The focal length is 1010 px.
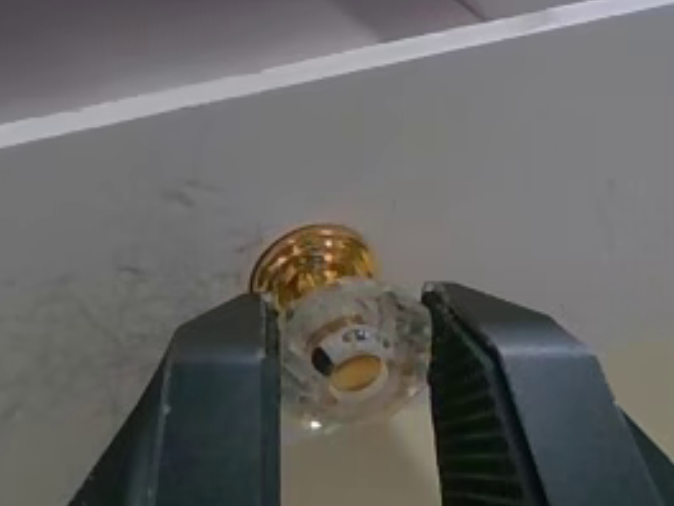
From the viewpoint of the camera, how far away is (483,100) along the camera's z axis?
10.5 cm

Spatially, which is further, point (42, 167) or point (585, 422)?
point (42, 167)

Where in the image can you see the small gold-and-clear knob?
(338, 348)

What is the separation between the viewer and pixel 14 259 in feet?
0.319

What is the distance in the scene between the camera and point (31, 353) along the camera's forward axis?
0.339 ft

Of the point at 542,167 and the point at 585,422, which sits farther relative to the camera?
the point at 542,167

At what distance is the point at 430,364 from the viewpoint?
0.100m

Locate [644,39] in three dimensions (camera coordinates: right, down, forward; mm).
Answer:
(32, -23, 108)

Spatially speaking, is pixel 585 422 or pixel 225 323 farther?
pixel 225 323

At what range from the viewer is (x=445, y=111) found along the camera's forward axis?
0.104 meters

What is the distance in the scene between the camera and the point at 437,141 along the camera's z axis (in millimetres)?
106

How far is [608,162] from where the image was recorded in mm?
116

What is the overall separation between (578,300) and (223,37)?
9.9 centimetres

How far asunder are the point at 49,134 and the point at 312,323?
0.031 m

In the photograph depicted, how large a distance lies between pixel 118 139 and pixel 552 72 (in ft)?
0.150

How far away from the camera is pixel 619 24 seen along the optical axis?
0.106 meters

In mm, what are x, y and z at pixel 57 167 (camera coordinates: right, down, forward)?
(-27, -8, 94)
